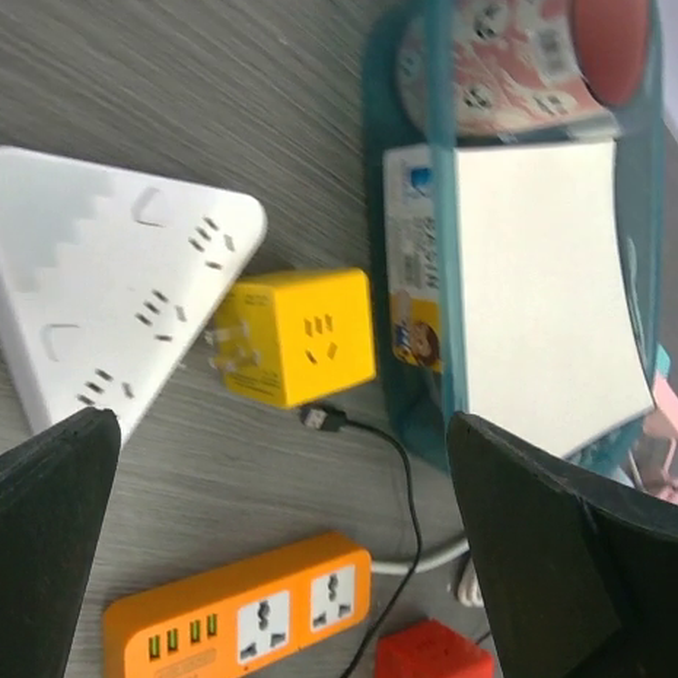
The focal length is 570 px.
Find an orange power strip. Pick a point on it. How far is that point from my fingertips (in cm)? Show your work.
Where the fingertips would meet: pixel (281, 419), depth ≈ 14.9 cm
Orange power strip: pixel (191, 636), depth ≈ 28.8 cm
Ahead = object depth - fingertip depth = 28.8 - 14.9 = 13.9 cm
Right of the fingertips ≈ -4.9 cm
Down from the fingertips ≈ 12.7 cm
Straight-line distance = sqrt(ahead^2 + right^2 + down^2) = sqrt(13.9^2 + (-4.9)^2 + 12.7^2) = 19.5 cm
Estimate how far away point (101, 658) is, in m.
0.291
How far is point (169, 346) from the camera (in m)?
0.258
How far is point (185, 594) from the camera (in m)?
0.302
